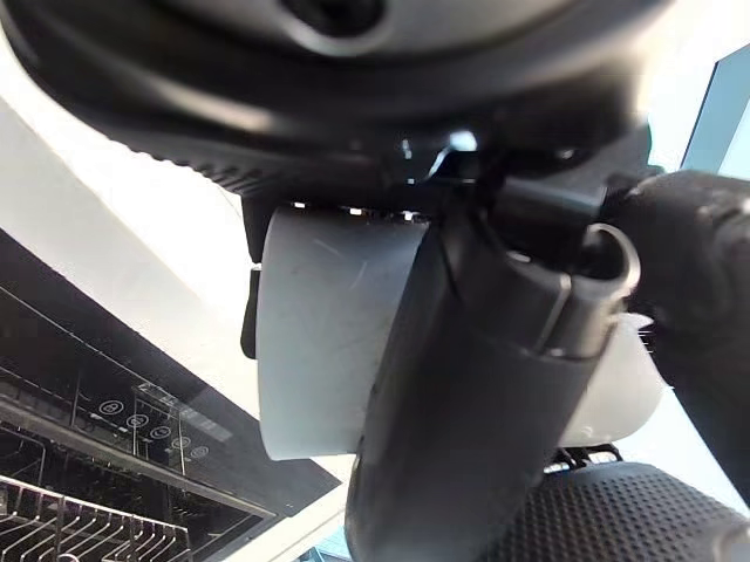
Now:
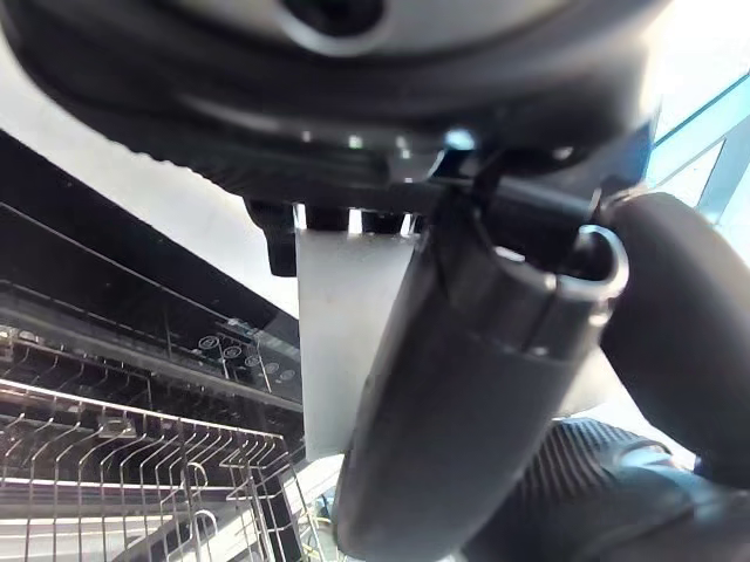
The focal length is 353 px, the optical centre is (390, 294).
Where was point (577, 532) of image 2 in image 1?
out of view
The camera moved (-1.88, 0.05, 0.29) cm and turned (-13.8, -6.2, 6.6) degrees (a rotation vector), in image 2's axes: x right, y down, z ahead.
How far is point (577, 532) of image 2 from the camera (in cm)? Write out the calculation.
Match in image 1: out of view, so can't triangulate
Depth by eye ≈ 7.2 cm
